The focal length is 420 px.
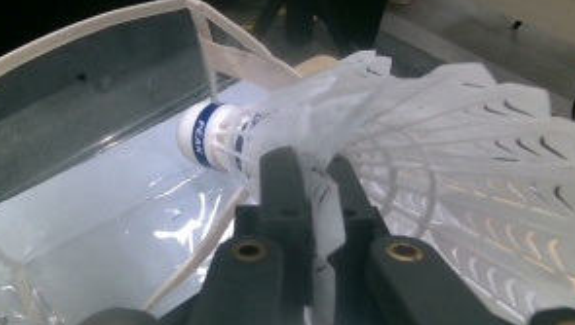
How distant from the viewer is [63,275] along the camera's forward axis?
390 millimetres

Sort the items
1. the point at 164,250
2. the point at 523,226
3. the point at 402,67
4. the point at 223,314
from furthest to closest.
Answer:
the point at 402,67 > the point at 164,250 > the point at 523,226 > the point at 223,314

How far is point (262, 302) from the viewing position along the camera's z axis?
0.060 meters

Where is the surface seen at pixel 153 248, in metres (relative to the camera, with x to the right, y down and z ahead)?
(-0.132, 0.084, 0.409)

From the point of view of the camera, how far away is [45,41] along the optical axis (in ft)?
0.912

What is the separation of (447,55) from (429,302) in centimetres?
181.2

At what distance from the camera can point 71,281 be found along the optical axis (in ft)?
1.269

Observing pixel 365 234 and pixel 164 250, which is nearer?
pixel 365 234

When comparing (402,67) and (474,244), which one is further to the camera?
(402,67)

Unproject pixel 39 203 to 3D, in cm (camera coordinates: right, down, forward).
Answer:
(-26.7, 4.4, 44.0)

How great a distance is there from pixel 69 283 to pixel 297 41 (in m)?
1.439

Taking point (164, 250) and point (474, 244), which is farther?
point (164, 250)

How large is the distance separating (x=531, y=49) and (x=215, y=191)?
5.595ft

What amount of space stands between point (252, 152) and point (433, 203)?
0.069 meters

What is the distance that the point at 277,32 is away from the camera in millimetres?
1722

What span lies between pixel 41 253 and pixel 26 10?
2.880ft

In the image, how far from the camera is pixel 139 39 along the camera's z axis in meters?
0.340

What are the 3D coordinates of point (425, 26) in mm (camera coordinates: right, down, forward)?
(586, -581, 1824)

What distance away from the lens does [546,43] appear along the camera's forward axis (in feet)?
5.694

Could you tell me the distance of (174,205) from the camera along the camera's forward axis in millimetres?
440

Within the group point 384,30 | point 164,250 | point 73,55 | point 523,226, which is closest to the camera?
point 523,226

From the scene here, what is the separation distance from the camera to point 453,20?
184.5 cm
